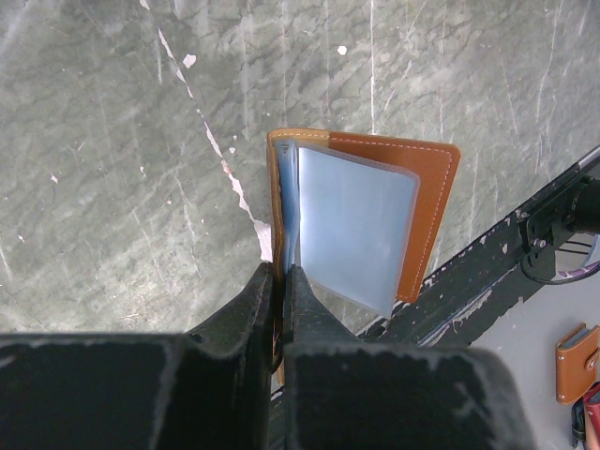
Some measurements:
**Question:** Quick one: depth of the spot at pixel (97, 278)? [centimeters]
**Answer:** 22.9

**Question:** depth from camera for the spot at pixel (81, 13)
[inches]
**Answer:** 7.7

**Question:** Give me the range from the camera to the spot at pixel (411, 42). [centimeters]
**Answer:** 29.5

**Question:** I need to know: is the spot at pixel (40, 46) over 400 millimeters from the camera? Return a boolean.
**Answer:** False

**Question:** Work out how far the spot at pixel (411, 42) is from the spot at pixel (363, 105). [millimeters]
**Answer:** 68

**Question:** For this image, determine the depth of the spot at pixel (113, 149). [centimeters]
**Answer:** 21.8

